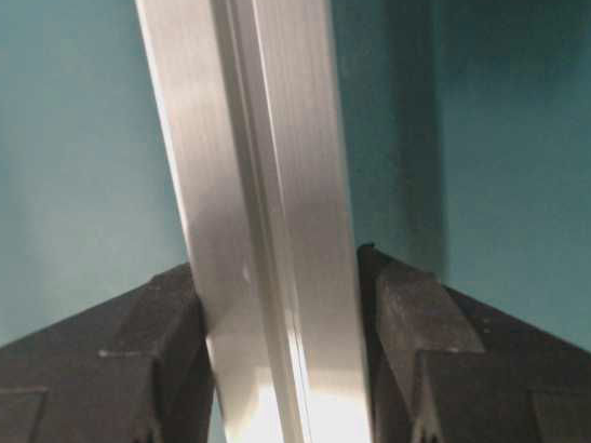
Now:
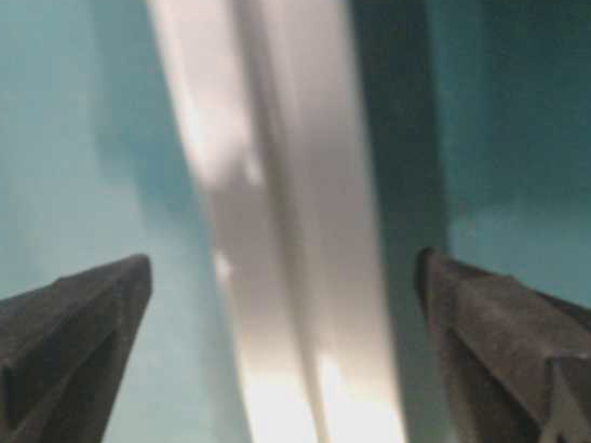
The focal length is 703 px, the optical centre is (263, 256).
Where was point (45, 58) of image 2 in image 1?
[22, 23]
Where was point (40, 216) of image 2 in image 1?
[19, 164]
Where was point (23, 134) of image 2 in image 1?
[3, 91]
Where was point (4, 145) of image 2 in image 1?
out of view
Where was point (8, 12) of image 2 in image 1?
out of view
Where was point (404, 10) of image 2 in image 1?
out of view
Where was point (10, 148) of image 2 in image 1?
out of view
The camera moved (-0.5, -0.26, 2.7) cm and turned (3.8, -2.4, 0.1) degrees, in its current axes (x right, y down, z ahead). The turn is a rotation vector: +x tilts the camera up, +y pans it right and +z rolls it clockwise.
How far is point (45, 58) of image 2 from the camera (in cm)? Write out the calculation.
In image 1: (22, 23)
Lens distortion: small
Without the rotation = (22, 23) rotated by (-3.8, 2.4, -0.1) degrees = (58, 77)
Disparity in y = 77 − 58 = 19 px
Pixels from centre = 77 − 256 = -179 px
Depth = (focal length × move down − pixels from centre × move ahead) ÷ disparity = (703 × (-0.26) − (-179) × 2.7) ÷ 19 = (-182.78 − (-483.3)) ÷ 19 = 300.52 ÷ 19 = 15.8 cm
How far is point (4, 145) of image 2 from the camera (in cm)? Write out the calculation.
In image 1: out of view, so can't triangulate
Depth ≈ 17.5 cm
